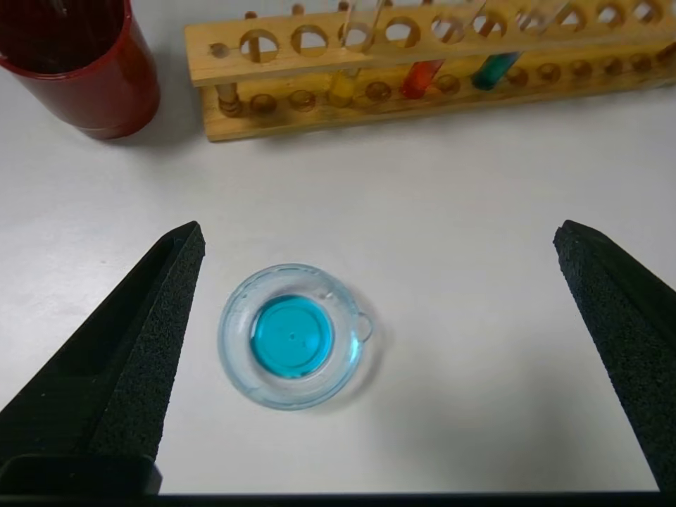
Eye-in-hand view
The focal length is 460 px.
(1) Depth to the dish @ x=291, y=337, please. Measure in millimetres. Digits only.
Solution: 321
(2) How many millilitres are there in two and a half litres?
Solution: 2,500 millilitres
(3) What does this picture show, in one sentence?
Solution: It shows a robot gripper's view of a lab-like tabletop with a test tube rack, a red cup and a clear container of blue liquid.
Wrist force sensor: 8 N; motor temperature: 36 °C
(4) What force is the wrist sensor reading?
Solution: The wrist force sensor reads 8 N.
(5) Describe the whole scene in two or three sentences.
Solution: Two black gripper fingers reach in from the sides over a white surface, where a clear round container holds blue liquid. Behind it is a wooden rack holding test tubes with yellow, red and green contents. A dark red cup stands at the top left.
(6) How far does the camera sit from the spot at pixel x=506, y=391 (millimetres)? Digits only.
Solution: 330
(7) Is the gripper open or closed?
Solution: The gripper is open, with its two fingers far apart.
